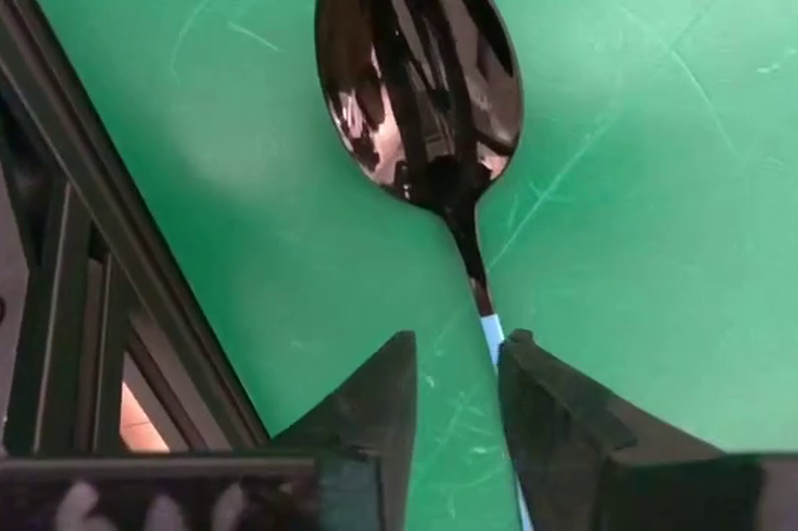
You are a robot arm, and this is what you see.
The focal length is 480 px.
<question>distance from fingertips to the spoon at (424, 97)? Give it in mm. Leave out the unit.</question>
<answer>72</answer>
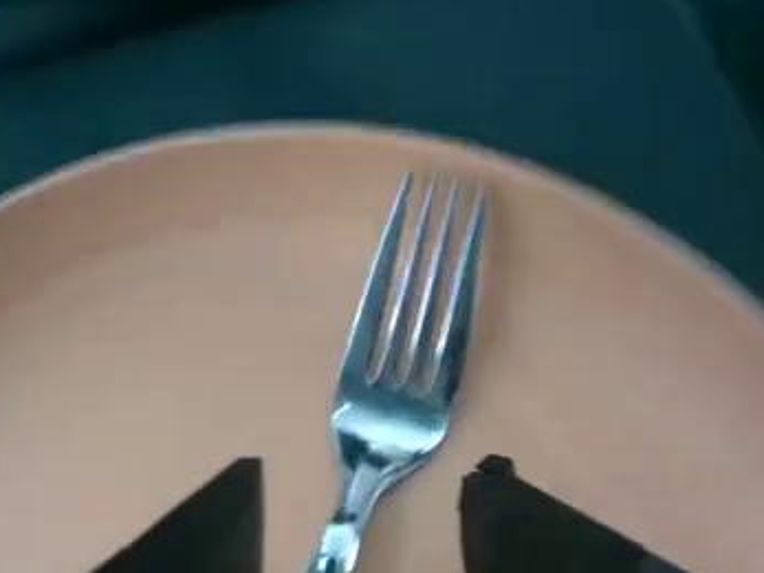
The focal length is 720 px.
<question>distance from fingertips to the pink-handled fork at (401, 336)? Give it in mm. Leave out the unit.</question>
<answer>71</answer>
